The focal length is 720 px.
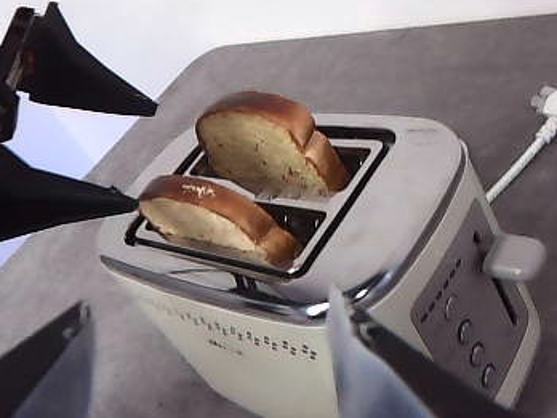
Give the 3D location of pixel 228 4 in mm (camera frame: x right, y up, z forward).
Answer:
(-73, 300, 1041)

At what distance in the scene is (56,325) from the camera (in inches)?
4.49

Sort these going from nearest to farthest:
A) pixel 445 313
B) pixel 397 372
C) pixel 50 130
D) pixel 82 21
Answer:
pixel 397 372, pixel 445 313, pixel 82 21, pixel 50 130

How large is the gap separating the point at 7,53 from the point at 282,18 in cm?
68.1

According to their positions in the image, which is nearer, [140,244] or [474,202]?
[474,202]

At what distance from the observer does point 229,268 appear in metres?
0.411

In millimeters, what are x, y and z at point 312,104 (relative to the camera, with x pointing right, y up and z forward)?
(41, 124, 857)

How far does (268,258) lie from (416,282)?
0.265ft

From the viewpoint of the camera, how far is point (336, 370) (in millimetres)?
128

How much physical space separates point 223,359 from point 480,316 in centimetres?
16.7

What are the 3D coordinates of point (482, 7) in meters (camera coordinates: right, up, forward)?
(0.225, 0.224, 0.818)

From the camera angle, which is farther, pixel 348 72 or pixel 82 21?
pixel 82 21

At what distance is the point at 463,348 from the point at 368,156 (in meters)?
0.119

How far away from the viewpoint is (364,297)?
0.356m

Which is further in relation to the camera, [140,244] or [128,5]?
[128,5]

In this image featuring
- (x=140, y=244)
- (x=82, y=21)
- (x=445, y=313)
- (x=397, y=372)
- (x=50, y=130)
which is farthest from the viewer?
(x=50, y=130)

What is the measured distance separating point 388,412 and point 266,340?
1.009 feet

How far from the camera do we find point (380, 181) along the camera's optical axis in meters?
0.405

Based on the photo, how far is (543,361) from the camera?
494 mm

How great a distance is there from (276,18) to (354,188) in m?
0.650

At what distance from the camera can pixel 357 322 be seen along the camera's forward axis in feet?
0.395

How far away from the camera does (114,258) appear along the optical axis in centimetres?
47.9

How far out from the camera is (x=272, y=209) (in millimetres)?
447
